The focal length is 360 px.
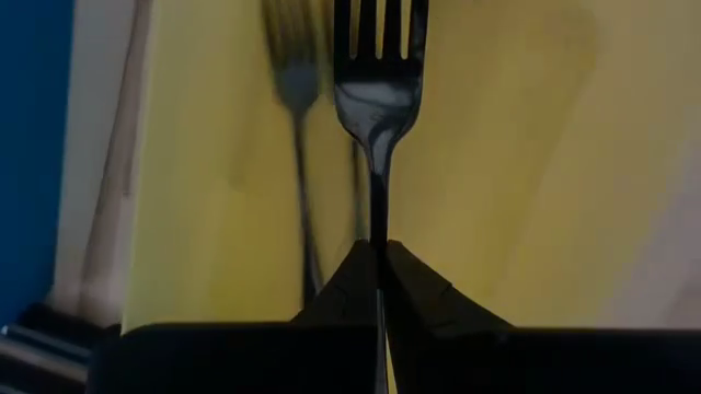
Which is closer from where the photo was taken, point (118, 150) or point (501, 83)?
point (501, 83)

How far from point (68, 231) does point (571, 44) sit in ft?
1.032

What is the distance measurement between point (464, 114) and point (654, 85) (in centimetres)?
9.2

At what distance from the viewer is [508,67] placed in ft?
0.586

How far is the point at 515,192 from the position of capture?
0.193m

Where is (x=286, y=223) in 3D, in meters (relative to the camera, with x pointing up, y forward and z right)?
(-0.014, 0.211, -0.039)

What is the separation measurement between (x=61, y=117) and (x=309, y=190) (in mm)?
154

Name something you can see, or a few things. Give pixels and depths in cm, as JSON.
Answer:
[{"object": "yellow tray", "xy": [515, 153], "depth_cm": 18.9}, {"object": "black fork", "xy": [377, 76], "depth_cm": 10.2}]

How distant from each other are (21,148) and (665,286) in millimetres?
364

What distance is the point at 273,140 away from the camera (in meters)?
0.199

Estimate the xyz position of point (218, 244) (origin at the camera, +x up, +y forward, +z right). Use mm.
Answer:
(-27, 219, -83)

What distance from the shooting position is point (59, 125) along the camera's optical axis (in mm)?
208

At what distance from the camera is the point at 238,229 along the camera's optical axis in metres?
0.215

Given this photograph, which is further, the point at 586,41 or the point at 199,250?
the point at 199,250

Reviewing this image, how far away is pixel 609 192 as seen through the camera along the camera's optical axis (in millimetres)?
189

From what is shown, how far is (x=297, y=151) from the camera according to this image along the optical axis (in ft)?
0.655

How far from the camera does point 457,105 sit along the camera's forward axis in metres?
0.186

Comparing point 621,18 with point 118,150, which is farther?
point 118,150
